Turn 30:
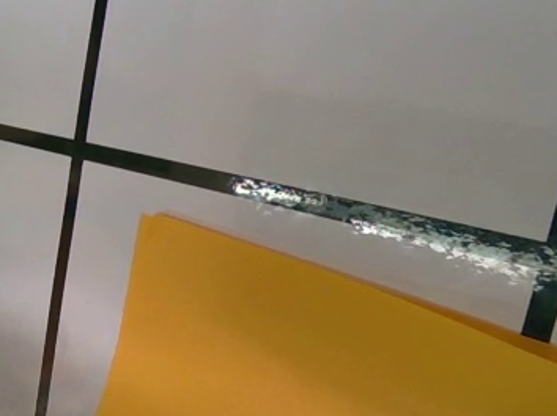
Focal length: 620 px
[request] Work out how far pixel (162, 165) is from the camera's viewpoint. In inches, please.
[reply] 5.0 inches
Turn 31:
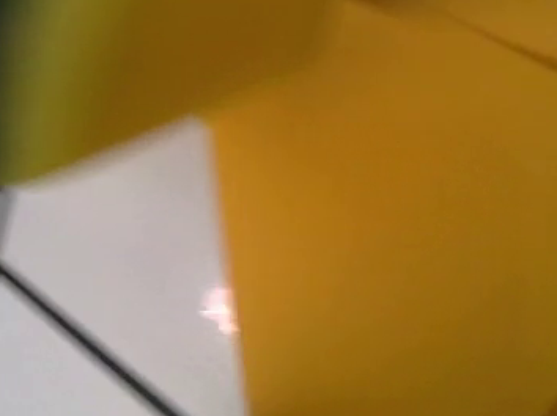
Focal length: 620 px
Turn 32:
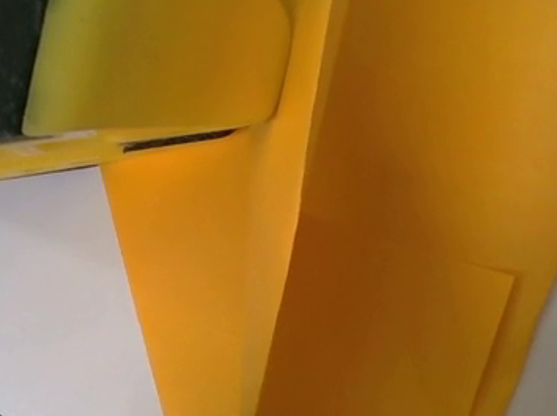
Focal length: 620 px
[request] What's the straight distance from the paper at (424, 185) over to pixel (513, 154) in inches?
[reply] 0.5 inches
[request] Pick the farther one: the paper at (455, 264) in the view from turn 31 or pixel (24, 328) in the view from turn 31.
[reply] Pixel (24, 328) in the view from turn 31
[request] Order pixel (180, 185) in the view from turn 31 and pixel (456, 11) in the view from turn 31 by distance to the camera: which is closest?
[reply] Pixel (456, 11) in the view from turn 31
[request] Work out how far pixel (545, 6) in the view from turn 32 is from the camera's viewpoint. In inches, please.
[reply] 3.9 inches
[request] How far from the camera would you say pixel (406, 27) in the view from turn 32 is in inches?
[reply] 4.3 inches
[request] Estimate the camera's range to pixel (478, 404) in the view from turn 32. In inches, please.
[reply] 3.7 inches
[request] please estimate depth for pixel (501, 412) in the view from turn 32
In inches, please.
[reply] 3.6 inches
